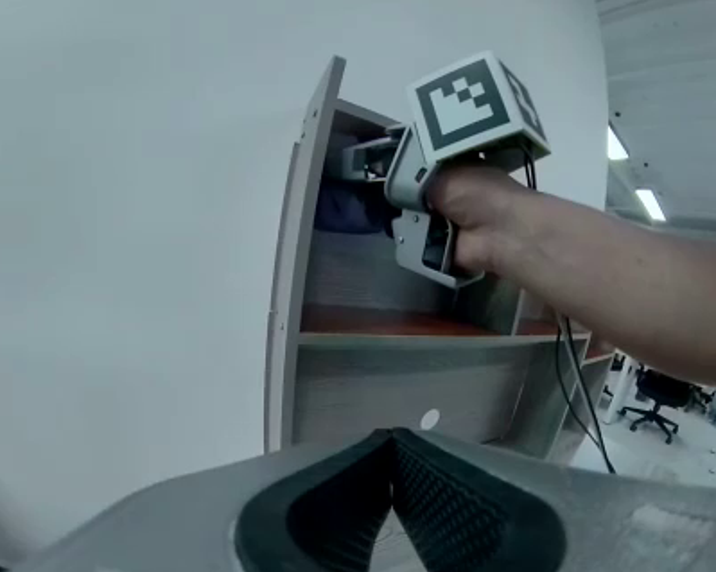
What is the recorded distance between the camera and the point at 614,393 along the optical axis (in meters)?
1.902

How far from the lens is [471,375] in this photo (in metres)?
0.536

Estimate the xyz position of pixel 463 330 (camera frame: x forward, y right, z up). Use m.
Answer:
(0.355, 0.147, -0.063)

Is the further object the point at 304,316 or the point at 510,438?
the point at 510,438

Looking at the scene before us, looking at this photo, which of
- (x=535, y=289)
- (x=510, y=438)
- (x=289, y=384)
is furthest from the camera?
(x=510, y=438)

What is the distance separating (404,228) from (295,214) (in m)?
0.110

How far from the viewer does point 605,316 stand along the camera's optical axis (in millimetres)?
133

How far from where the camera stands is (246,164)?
1.084 feet

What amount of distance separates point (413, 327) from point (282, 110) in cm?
34.0

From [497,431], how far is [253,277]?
0.716 meters

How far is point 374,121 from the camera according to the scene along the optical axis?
0.779 feet

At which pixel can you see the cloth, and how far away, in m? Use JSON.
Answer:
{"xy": [352, 205], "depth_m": 0.261}

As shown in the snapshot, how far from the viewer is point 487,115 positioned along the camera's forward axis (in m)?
0.141

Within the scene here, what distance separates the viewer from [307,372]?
394mm

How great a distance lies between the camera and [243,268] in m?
0.348

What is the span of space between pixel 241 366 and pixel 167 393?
0.114m

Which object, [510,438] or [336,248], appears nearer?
[336,248]

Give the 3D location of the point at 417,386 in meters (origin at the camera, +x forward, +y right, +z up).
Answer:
(0.482, 0.109, -0.191)
